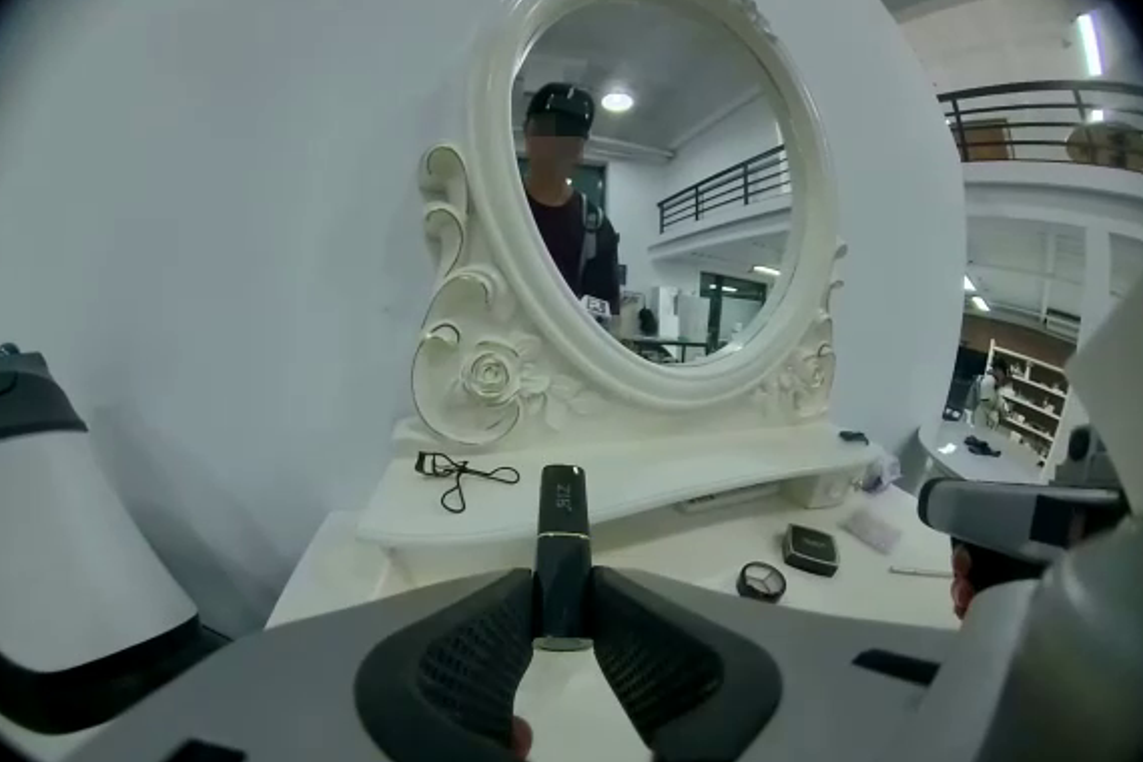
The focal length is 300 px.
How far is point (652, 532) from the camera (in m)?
0.36
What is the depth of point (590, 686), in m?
0.19
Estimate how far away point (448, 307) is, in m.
0.28
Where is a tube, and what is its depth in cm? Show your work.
Position in the image: (560, 552)
Endpoints: (536, 558), (590, 558)
Apparent size = 590 - 536 = 54 px
Actual size ≈ 2.0 cm
Depth = focal length · actual size / apparent size = 300 · 2.0 / 54 = 11.1 cm
